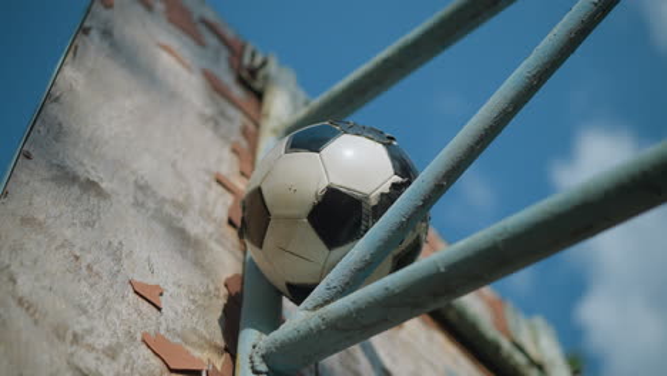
Find the distance between the white hexagon panel at (357,163) and the camera. Give it in cm. 116.0
The soccer ball — depth (cm)? 113.0
quick q: pixel (170,301) under 200 cm from the cam? Yes or no? Yes.
distance the soccer ball at (324,202) and the white hexagon panel at (357,163)
Give it in cm. 6.7
From where this photo was taken, how far away is pixel (399,222) (cm)? 100.1
Determine the distance from pixel (399,222) to pixel (81,207). Give it in cm. 37.9
the depth at pixel (66,282) (cm)? 104.6
What is the distance between the camera and pixel (81,207) (cm)? 113.3
